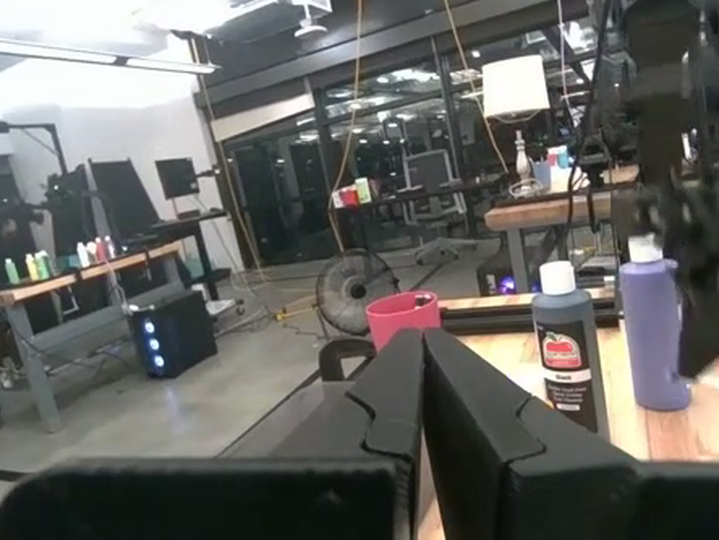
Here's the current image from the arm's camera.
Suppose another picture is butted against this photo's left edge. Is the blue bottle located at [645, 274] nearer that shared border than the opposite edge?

No

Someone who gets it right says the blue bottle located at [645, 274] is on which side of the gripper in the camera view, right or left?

Right

